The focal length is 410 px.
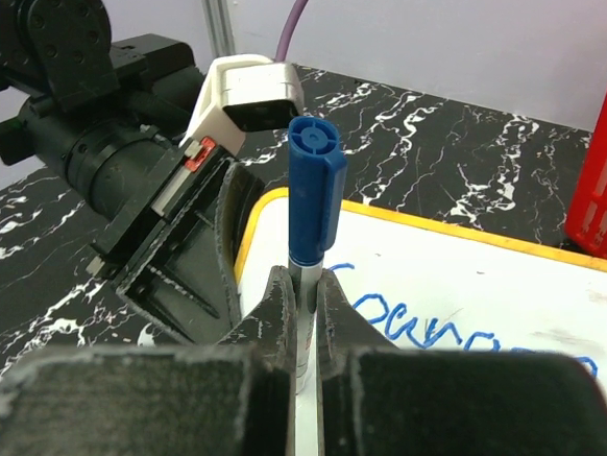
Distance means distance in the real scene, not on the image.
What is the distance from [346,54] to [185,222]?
53.8 cm

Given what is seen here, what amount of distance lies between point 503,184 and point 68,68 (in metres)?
0.434

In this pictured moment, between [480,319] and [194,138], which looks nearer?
[480,319]

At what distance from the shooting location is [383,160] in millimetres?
510

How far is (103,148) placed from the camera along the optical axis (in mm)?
240

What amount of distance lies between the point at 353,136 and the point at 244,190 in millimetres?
337

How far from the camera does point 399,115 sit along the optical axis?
58.7cm

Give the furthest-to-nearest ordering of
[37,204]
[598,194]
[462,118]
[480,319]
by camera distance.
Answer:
[462,118], [37,204], [598,194], [480,319]

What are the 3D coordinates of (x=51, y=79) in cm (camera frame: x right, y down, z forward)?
(-12.8, -7.5, 20.9)

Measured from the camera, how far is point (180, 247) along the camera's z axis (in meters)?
0.234

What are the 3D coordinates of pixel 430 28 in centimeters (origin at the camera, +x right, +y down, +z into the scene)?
(17.9, -28.2, 57.0)

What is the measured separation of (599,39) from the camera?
0.472 m

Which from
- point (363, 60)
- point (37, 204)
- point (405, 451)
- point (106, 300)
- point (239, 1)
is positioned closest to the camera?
point (405, 451)

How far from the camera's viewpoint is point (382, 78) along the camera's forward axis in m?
0.659

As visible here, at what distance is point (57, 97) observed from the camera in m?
0.215

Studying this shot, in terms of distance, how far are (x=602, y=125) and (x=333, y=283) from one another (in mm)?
309

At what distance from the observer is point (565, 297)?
0.187m

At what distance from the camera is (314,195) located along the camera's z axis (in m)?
0.095

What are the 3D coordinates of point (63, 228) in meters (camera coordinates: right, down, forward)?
(-0.262, 0.000, 0.448)

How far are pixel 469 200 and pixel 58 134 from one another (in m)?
0.387

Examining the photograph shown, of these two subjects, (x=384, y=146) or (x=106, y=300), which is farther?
(x=384, y=146)

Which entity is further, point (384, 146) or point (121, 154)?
point (384, 146)

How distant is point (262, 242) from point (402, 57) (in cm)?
49.9
